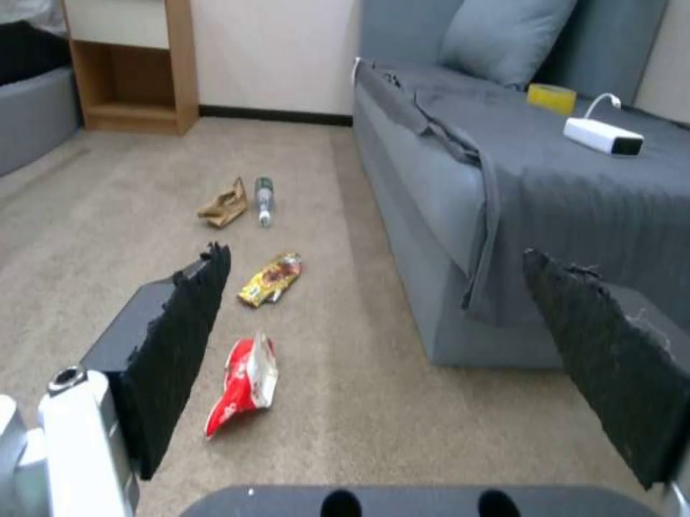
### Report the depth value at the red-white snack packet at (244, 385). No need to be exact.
About 20 inches from the camera.

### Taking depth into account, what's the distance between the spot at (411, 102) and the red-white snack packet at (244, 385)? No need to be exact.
Looks like 24 inches.

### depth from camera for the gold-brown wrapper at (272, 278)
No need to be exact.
It's 32 inches away.

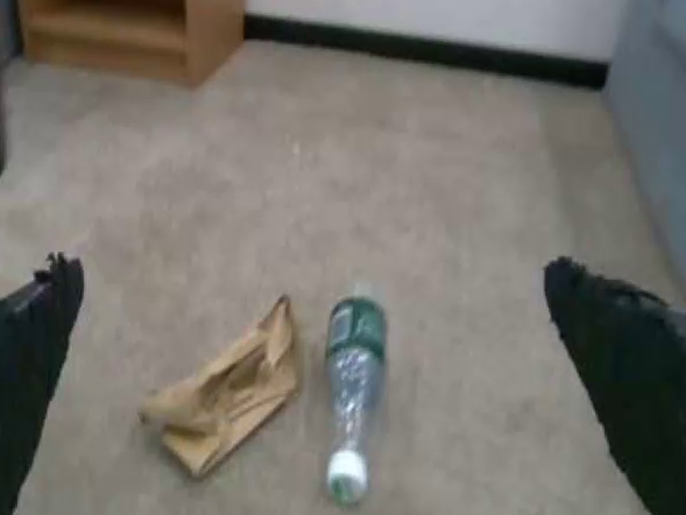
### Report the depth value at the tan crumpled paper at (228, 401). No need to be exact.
About 19 inches from the camera.

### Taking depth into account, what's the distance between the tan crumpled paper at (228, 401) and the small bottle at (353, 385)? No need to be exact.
Looks like 4 inches.

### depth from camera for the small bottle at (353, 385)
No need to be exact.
It's 20 inches away.

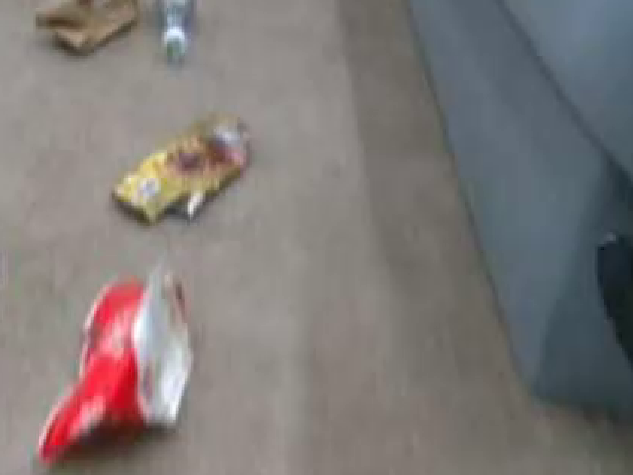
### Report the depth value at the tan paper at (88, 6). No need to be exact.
About 38 inches from the camera.

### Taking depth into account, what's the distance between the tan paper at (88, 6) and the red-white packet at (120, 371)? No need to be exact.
Looks like 22 inches.

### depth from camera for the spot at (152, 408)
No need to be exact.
It's 20 inches away.

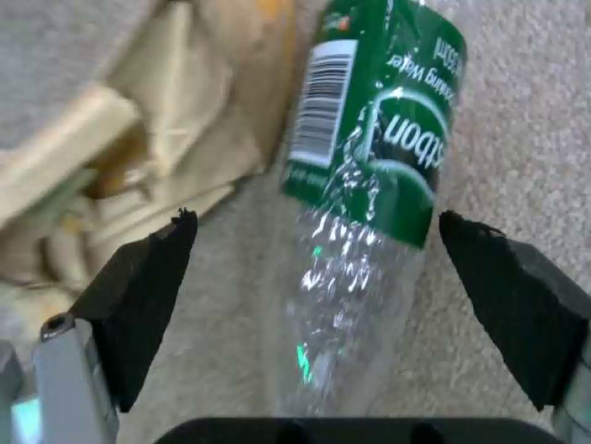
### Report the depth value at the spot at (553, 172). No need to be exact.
About 6 inches from the camera.

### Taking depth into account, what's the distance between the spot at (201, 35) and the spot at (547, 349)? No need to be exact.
Looks like 5 inches.

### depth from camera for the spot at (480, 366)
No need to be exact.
It's 5 inches away.

